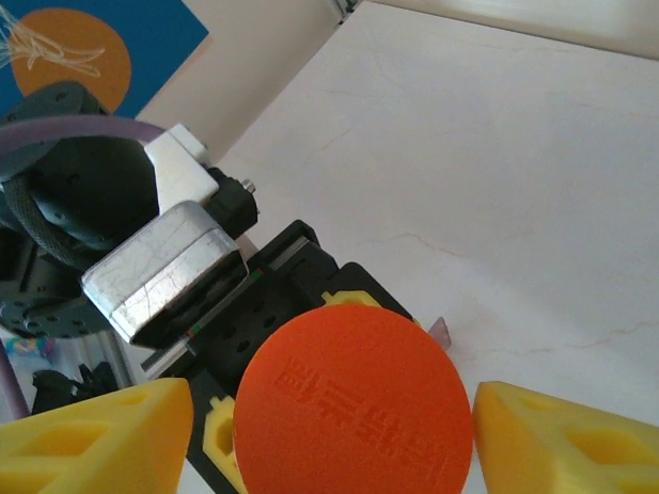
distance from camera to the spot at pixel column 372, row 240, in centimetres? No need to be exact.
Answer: 51
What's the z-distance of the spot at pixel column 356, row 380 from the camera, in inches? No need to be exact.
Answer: 3
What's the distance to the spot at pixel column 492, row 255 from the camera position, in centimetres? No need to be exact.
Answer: 42
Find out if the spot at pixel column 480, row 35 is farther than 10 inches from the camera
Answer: Yes
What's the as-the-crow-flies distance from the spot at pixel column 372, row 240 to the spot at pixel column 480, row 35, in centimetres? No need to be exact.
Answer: 32
